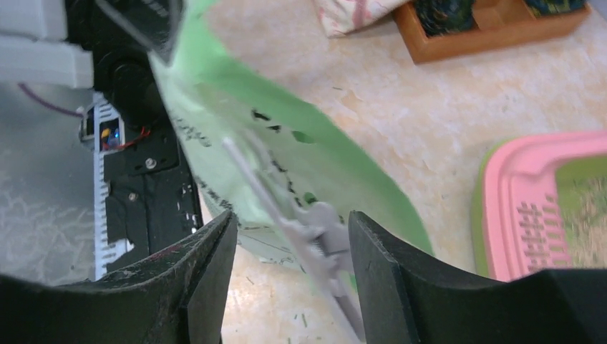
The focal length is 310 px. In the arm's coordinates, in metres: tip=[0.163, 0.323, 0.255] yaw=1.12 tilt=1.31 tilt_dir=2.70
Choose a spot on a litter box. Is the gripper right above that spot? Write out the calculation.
Litter box: pixel (540, 193)
Going straight down, the gripper lands at: (298, 235)
Error right in the image ~ 0.228 m
Error up in the image ~ 0.065 m
Image right, in the arm's axes = (cos(yaw), sin(yaw)) = (cos(1.12), sin(1.12)) = (0.436, 0.900)
Image up, in the arm's axes = (-sin(yaw), cos(yaw)) = (-0.900, 0.436)
Move = error right * image right + error up * image up = 0.228 * (0.436, 0.900) + 0.065 * (-0.900, 0.436) = (0.041, 0.234) m
Target = tip + move = (0.163, 0.323) + (0.041, 0.234) = (0.204, 0.557) m
Length of the move = sqrt(0.041**2 + 0.234**2) = 0.238 m
Lined up (within 0.02 m)? 0.238 >= 0.02, so no
